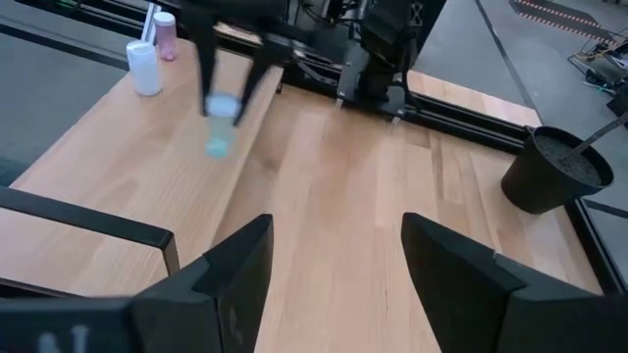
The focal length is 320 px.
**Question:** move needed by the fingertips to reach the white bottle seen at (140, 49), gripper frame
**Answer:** Left: 22.3 centimetres; up: 6.5 centimetres; forward: 31.3 centimetres

